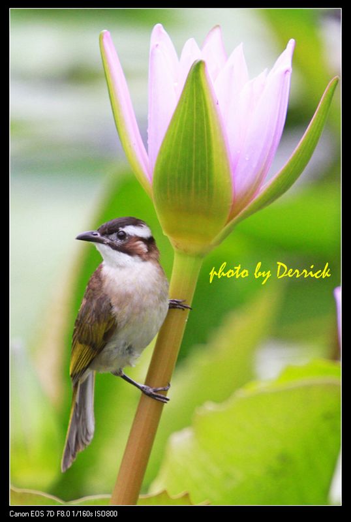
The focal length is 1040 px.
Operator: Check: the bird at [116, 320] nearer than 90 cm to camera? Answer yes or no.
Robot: yes
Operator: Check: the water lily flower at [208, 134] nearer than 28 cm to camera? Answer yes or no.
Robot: no
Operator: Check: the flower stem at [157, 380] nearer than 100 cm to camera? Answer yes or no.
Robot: yes
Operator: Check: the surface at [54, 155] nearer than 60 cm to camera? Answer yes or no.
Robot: no
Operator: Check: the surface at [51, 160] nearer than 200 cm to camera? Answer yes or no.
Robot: yes
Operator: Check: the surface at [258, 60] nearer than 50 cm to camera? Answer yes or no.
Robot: no
